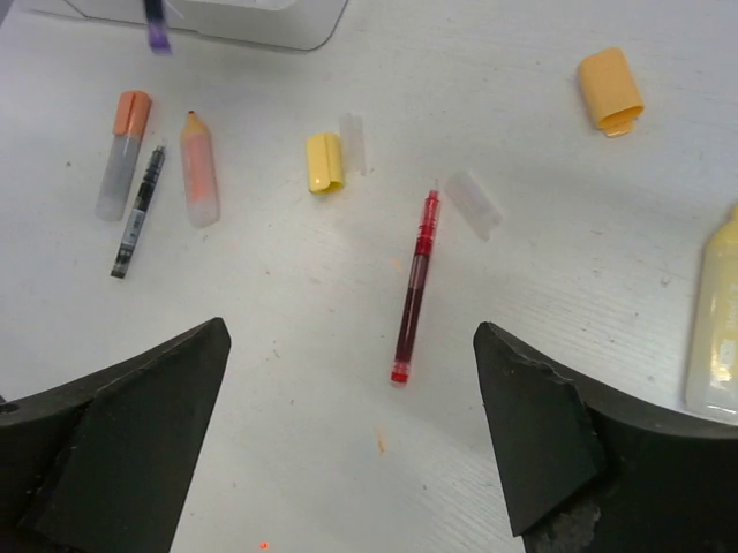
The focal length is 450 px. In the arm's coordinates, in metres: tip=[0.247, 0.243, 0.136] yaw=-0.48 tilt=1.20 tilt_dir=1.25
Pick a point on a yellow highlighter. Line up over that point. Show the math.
Yellow highlighter: at (710, 392)
Going straight down, the gripper lands at: (438, 367)
Gap right in the picture ≈ 0.125 m
Gap up in the picture ≈ -0.016 m
Picture right, in the arm's axes = (cos(yaw), sin(yaw)) = (cos(-0.48), sin(-0.48)) = (0.887, -0.462)
Picture up, in the arm's axes = (-sin(yaw), cos(yaw)) = (0.462, 0.887)
Move = gap right * picture right + gap up * picture up = 0.125 * (0.887, -0.462) + (-0.016) * (0.462, 0.887) = (0.103, -0.072) m
Goal = tip + move = (0.247, 0.243) + (0.103, -0.072) = (0.350, 0.171) m
Length of the move = sqrt(0.103^2 + (-0.072)^2) = 0.126 m
Lined up before moving (within 0.02 m)? 0.126 >= 0.02, so no
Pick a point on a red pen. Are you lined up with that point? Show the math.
Red pen: at (427, 235)
Going straight down, the gripper lands at: (438, 367)
Gap right in the picture ≈ -0.001 m
Gap up in the picture ≈ 0.076 m
Picture right, in the arm's axes = (cos(yaw), sin(yaw)) = (cos(-0.48), sin(-0.48)) = (0.887, -0.462)
Picture up, in the arm's axes = (-sin(yaw), cos(yaw)) = (0.462, 0.887)
Move = gap right * picture right + gap up * picture up = -0.001 * (0.887, -0.462) + 0.076 * (0.462, 0.887) = (0.034, 0.068) m
Goal = tip + move = (0.247, 0.243) + (0.034, 0.068) = (0.281, 0.311) m
Length of the move = sqrt(0.034^2 + 0.068^2) = 0.076 m
Lined up (within 0.02 m)? 0.076 >= 0.02, so no
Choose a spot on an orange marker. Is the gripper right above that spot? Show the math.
Orange marker: at (198, 166)
Going straight down, the gripper lands at: (438, 367)
Gap right in the picture ≈ -0.174 m
Gap up in the picture ≈ 0.155 m
Picture right, in the arm's axes = (cos(yaw), sin(yaw)) = (cos(-0.48), sin(-0.48)) = (0.887, -0.462)
Picture up, in the arm's axes = (-sin(yaw), cos(yaw)) = (0.462, 0.887)
Move = gap right * picture right + gap up * picture up = -0.174 * (0.887, -0.462) + 0.155 * (0.462, 0.887) = (-0.083, 0.218) m
Goal = tip + move = (0.247, 0.243) + (-0.083, 0.218) = (0.164, 0.461) m
Length of the move = sqrt((-0.083)^2 + 0.218^2) = 0.233 m
Lined up (within 0.02 m)? 0.233 >= 0.02, so no
